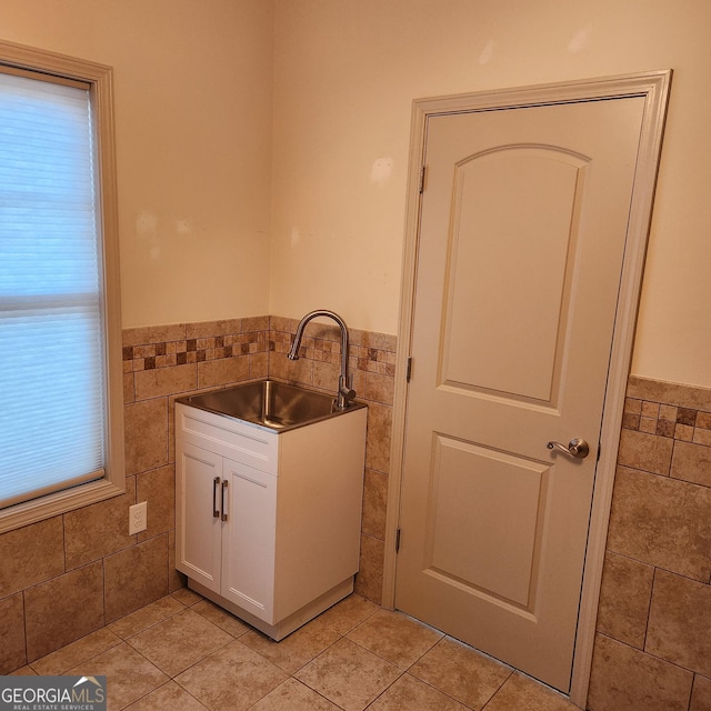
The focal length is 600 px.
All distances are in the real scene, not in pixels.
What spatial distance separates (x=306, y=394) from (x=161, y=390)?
2.12 feet

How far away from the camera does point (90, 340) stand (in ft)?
7.40

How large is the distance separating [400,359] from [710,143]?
4.21ft

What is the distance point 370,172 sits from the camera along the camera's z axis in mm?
2479

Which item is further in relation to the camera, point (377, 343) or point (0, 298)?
point (377, 343)

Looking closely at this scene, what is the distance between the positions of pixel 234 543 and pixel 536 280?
156cm

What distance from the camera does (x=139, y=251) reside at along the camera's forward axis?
235 centimetres

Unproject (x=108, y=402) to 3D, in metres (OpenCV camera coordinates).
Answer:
(-0.96, 0.18, 2.32)

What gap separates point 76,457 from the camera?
90.1 inches

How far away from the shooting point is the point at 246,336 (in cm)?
283

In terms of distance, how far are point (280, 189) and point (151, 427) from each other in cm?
123

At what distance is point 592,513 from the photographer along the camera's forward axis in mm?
2035

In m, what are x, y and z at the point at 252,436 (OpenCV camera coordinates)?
(-0.40, 0.31, 2.29)

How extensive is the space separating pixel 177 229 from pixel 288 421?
102cm

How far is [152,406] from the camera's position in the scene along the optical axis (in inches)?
97.7

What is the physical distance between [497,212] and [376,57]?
850 millimetres

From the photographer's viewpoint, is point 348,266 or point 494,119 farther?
point 348,266

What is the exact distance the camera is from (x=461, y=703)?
2.11 m

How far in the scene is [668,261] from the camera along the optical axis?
1824 millimetres

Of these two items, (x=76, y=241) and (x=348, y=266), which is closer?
(x=76, y=241)

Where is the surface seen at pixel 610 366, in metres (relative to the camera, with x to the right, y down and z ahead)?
(0.83, 0.03, 1.94)
